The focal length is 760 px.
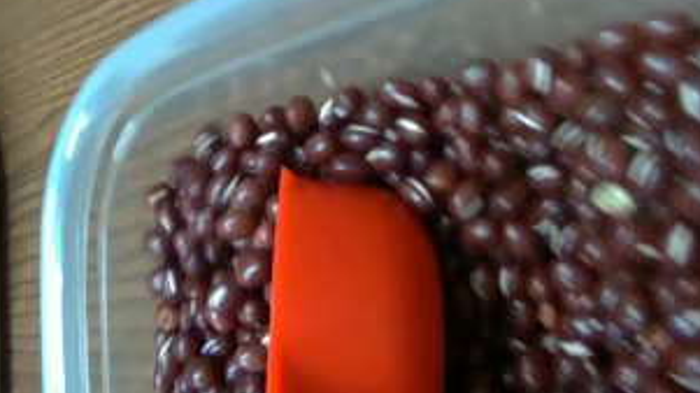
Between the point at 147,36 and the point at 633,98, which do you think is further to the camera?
the point at 147,36

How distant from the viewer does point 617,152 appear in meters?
0.113

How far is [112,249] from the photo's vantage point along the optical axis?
154 millimetres

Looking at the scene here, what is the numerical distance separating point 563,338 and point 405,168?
4.0 cm

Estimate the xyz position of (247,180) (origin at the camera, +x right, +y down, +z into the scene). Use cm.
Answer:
(-2.1, -0.3, 15.3)

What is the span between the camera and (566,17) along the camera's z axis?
0.112 metres

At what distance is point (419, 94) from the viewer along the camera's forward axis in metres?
0.139

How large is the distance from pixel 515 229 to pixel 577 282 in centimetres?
1.3

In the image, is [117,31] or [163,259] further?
[117,31]

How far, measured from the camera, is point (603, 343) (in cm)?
12.1

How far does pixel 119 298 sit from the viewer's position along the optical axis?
0.154 metres

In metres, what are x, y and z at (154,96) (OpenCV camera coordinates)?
(-0.037, -0.019, 0.140)

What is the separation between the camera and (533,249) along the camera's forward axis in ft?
0.412

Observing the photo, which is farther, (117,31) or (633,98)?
(117,31)

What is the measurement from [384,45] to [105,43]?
187 mm

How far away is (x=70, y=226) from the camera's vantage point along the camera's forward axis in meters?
0.150

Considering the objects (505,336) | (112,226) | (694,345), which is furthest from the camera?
(112,226)

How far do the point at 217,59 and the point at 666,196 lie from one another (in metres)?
0.074

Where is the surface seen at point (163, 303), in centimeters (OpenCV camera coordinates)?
(-4.0, 2.3, 16.0)

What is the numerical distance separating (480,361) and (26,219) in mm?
245

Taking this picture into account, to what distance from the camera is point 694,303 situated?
4.22 inches

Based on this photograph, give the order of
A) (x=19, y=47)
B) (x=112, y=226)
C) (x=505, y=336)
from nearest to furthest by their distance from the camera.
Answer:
(x=505, y=336)
(x=112, y=226)
(x=19, y=47)
